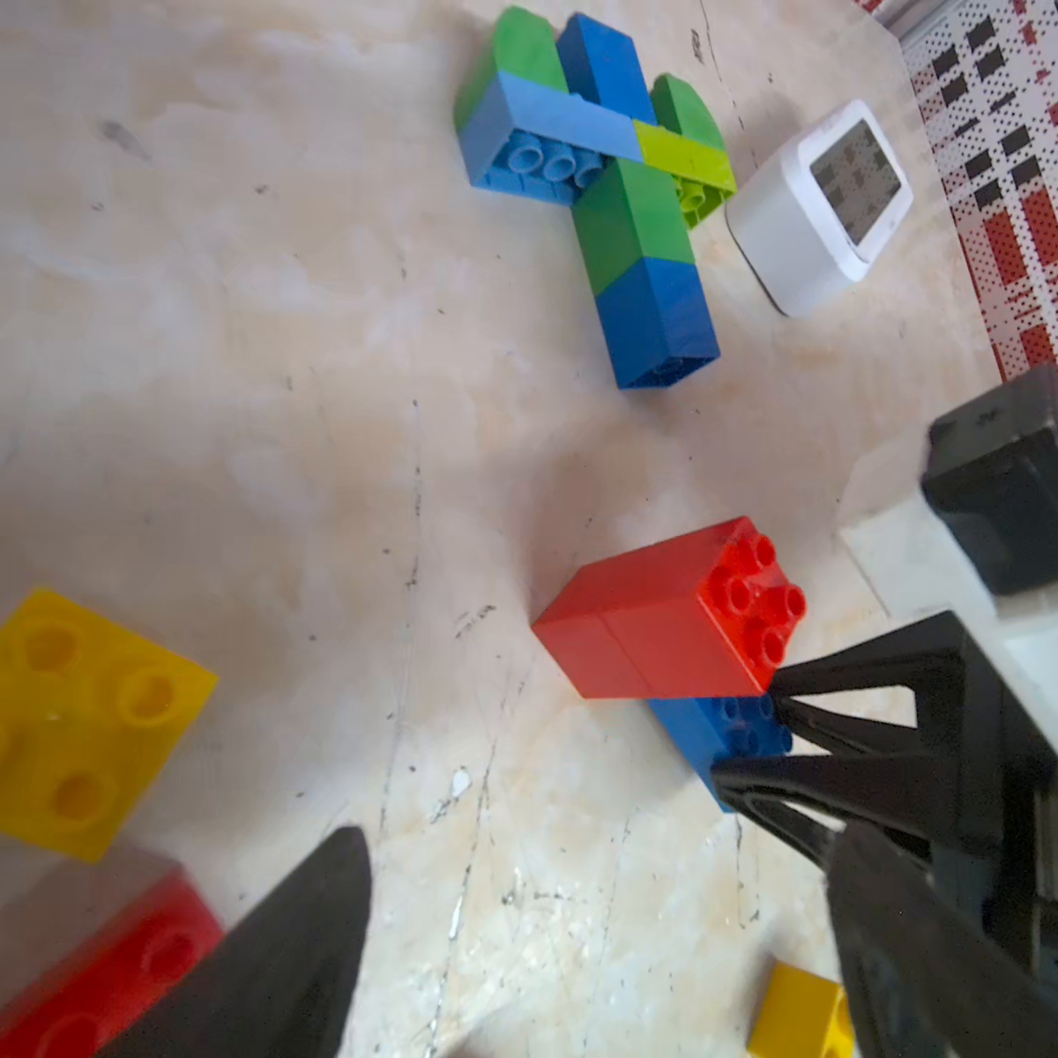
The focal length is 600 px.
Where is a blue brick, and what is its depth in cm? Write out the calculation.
Pixel: (651, 306)
Edge pixels: (604, 335), (707, 308)
Size in the image = sqrt((707 - 604)^2 + (335 - 308)^2) = 106 px
Actual size ≈ 4.3 cm
Depth = focal length * actual size / size in the image = 600 * 4.3 / 106 = 24.3 cm
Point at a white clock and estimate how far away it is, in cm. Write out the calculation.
Pixel: (822, 204)
Edge pixels: (784, 146), (865, 273)
Size in the image = sqrt((865 - 784)^2 + (273 - 146)^2) = 151 px
Actual size ≈ 7.3 cm
Depth = focal length * actual size / size in the image = 600 * 7.3 / 151 = 29.0 cm
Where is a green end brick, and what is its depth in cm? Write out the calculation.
Pixel: (628, 218)
Edge pixels: (577, 234), (679, 205)
Size in the image = sqrt((679 - 577)^2 + (234 - 205)^2) = 106 px
Actual size ≈ 4.3 cm
Depth = focal length * actual size / size in the image = 600 * 4.3 / 106 = 24.3 cm
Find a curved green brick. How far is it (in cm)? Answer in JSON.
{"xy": [681, 108], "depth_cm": 26.5}
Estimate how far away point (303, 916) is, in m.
0.075
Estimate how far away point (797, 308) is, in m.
0.336
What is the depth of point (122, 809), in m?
0.100
